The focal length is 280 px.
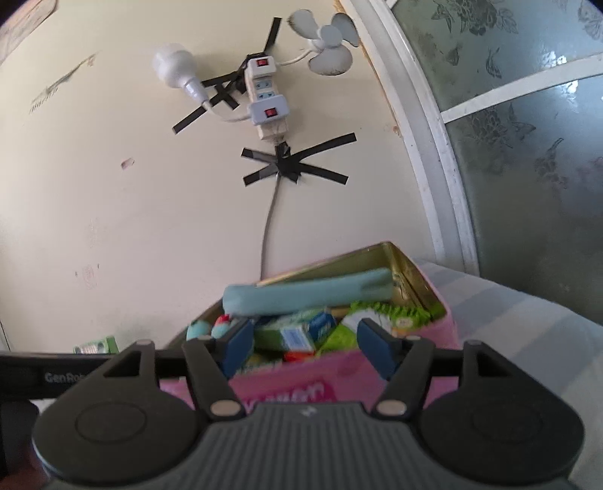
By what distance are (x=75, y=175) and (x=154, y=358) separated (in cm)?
65.8

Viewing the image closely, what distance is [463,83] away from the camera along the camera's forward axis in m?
0.35

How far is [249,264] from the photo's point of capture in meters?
0.54

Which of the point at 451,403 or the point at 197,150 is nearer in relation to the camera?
the point at 451,403

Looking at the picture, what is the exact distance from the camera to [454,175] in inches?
19.06

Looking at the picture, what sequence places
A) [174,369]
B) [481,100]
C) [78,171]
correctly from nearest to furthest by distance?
[174,369] < [481,100] < [78,171]

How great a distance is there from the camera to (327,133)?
520 mm

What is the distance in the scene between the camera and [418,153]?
0.51 meters

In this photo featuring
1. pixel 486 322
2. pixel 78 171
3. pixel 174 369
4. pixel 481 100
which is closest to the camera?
pixel 174 369

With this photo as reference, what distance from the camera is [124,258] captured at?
1.662 feet

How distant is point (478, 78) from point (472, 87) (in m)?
0.03

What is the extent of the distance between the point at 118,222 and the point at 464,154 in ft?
2.32

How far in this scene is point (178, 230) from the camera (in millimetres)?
514

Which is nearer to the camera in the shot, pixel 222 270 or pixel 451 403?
pixel 451 403

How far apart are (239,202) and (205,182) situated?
3.23 inches

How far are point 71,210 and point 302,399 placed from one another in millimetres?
648

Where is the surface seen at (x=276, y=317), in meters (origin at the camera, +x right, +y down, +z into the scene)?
(-0.039, 0.070, 0.335)

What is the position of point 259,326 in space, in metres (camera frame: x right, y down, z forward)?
(-0.060, 0.081, 0.331)

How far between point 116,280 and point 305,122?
52.2cm

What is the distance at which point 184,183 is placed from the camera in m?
0.50

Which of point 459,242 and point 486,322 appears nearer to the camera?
point 486,322

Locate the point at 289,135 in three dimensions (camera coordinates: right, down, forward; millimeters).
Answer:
(-38, -243, 512)

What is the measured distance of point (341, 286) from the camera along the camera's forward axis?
329 millimetres
